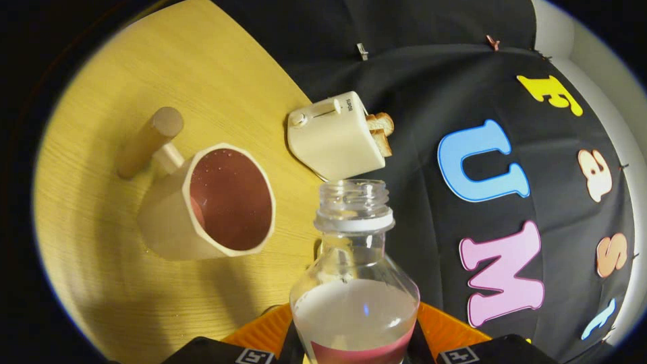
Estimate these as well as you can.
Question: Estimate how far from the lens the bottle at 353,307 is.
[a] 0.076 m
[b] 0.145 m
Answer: [a] 0.076 m

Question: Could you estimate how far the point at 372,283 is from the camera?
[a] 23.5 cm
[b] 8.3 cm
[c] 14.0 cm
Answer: [b] 8.3 cm

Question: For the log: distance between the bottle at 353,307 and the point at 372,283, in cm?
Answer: 1.4 cm.

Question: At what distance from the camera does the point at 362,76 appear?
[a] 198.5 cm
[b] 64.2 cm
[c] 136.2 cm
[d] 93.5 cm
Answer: [d] 93.5 cm

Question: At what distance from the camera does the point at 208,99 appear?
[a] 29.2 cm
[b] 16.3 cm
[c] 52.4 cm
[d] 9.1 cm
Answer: [a] 29.2 cm

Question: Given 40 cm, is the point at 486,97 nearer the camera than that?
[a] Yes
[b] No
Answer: [b] No

